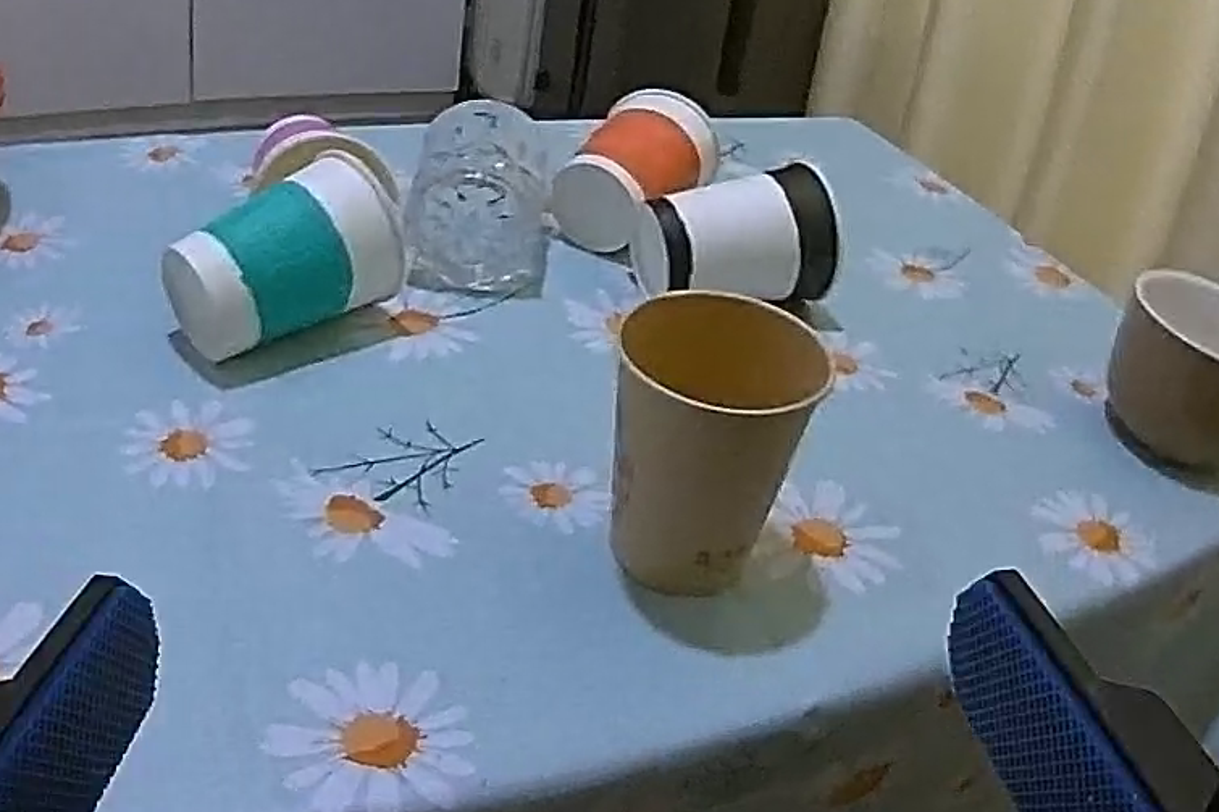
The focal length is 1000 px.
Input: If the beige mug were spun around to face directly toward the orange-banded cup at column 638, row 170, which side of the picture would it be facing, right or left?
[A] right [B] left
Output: B
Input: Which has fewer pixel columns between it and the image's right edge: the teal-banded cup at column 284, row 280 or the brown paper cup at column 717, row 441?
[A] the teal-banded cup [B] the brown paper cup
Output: B
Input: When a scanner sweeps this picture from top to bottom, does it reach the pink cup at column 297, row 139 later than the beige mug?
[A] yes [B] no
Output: B
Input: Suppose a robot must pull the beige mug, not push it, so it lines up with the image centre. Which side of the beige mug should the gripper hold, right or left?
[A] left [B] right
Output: A
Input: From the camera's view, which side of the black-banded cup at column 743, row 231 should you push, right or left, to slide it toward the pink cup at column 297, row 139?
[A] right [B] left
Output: A
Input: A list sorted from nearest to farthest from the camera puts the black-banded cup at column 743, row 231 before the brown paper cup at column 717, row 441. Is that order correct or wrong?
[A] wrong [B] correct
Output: A
